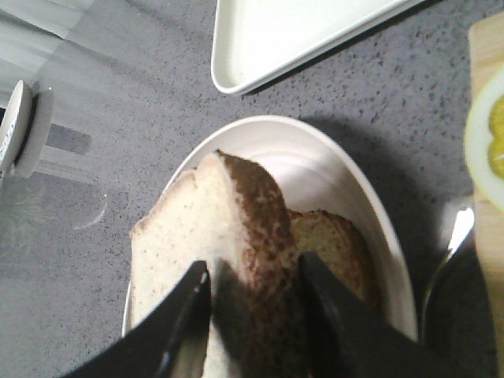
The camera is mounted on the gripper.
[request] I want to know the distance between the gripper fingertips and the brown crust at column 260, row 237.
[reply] 18 mm
